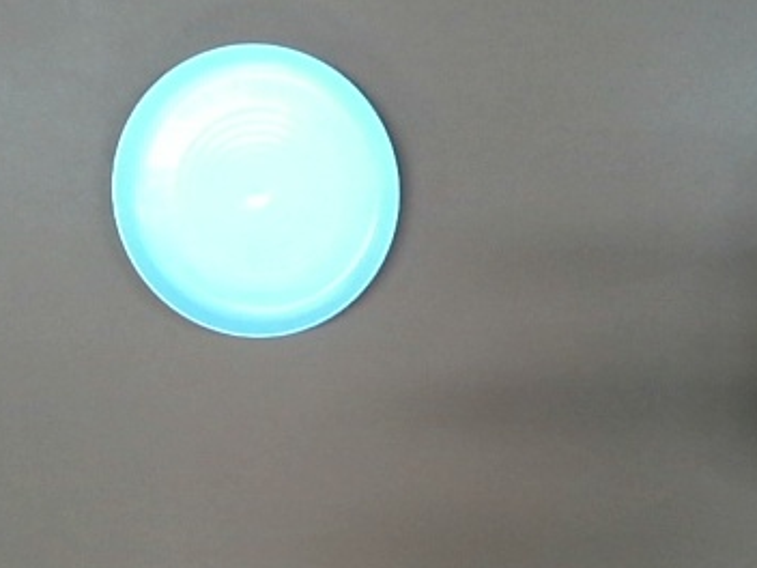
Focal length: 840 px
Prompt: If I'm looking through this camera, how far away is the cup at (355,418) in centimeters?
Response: I can't find the cup in this picture.

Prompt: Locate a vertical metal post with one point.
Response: I can't tell, because I don't see any vertical metal post.

